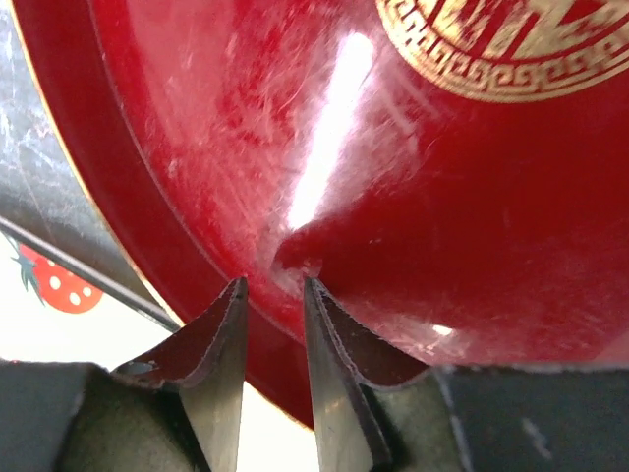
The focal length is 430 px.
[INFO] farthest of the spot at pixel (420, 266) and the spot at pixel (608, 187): The spot at pixel (420, 266).
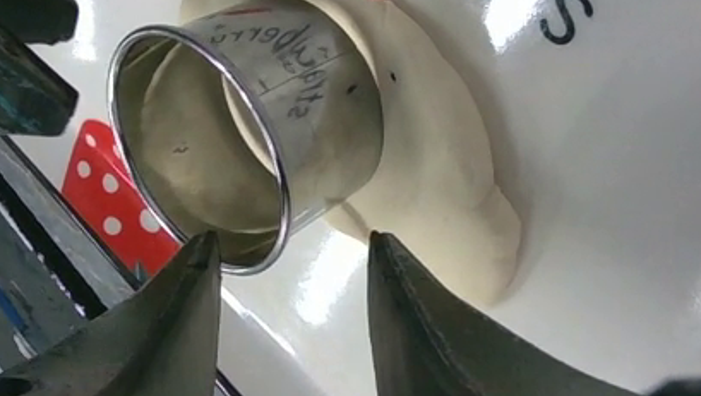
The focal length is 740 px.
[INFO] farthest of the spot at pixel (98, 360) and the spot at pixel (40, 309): The spot at pixel (40, 309).
